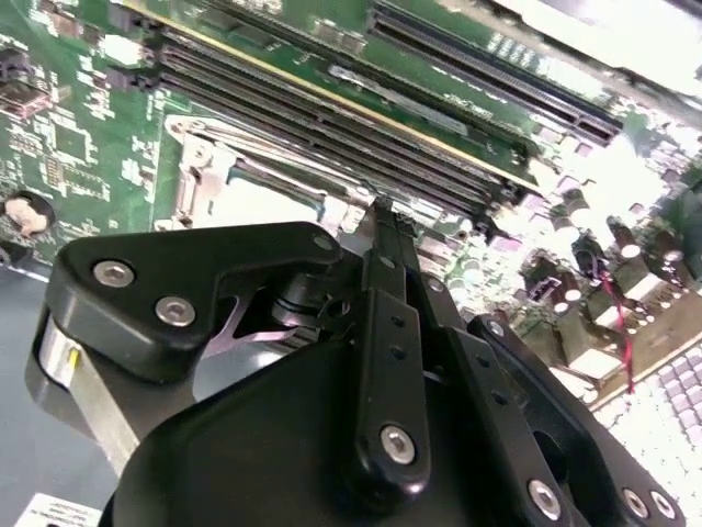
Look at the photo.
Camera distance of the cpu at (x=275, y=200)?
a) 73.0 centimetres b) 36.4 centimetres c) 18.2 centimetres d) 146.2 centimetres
c
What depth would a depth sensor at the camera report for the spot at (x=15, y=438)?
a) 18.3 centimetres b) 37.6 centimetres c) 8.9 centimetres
a
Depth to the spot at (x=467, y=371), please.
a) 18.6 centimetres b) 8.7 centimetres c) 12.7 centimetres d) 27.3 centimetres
b
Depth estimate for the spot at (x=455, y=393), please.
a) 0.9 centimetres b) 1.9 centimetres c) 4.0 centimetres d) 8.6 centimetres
d
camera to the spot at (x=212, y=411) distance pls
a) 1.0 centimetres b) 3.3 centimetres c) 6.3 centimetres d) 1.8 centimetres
c
